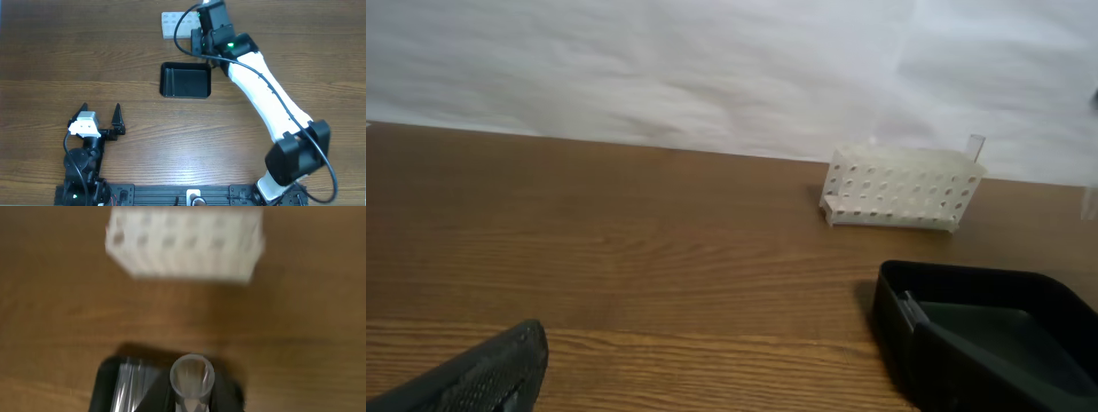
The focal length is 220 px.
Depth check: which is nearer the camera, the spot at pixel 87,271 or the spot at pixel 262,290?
spot at pixel 262,290
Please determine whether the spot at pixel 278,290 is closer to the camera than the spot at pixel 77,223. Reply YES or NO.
YES
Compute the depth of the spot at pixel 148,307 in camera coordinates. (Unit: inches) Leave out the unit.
14.0
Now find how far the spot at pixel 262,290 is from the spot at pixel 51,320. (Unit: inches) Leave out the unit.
13.9
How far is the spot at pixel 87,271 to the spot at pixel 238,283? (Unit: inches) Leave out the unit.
10.4
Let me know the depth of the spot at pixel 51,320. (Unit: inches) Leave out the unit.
14.7
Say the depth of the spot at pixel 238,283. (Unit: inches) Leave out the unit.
13.6
